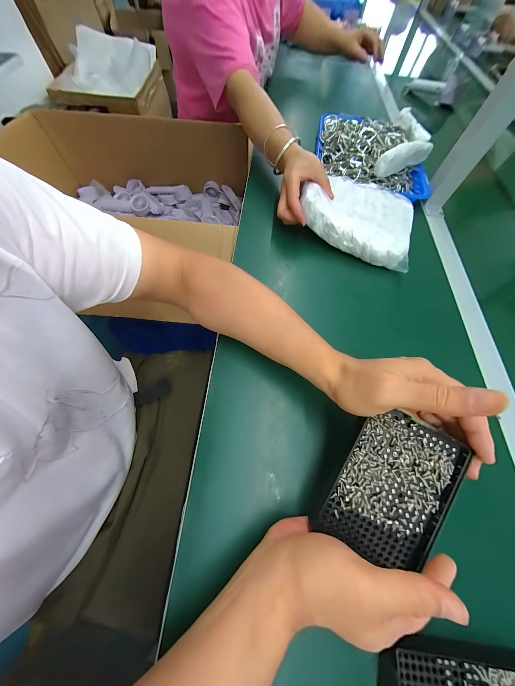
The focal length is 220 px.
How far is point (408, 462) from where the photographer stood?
0.200 m

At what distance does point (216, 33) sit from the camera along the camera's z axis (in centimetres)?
46.2

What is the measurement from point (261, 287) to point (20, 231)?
219 millimetres

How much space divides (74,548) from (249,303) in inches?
14.87

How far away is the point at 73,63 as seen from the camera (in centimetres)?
127.4

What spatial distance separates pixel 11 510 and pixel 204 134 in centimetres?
94.5

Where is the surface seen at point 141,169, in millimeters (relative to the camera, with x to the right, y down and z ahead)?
(-454, -684, 867)

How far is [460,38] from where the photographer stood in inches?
38.97

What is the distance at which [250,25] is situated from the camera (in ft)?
1.890

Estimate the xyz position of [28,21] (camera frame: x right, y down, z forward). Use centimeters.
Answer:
(-106.6, -149.9, 102.6)

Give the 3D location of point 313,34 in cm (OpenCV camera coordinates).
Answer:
(18.3, -100.1, 71.4)

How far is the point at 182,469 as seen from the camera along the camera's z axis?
0.390 meters

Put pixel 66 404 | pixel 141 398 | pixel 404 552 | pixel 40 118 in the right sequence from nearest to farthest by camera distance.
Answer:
pixel 404 552, pixel 66 404, pixel 141 398, pixel 40 118

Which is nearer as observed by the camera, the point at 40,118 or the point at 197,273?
the point at 197,273

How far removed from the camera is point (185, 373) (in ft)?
1.505

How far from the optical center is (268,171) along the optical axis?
49.4 centimetres

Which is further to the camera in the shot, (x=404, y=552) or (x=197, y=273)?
(x=197, y=273)

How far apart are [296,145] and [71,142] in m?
0.855

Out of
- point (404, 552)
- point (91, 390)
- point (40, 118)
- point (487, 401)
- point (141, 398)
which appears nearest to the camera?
point (487, 401)

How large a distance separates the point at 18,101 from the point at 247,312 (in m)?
1.787

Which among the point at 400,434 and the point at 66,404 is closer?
the point at 400,434

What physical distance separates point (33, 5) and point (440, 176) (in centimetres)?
207.2

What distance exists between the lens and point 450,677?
0.620 feet
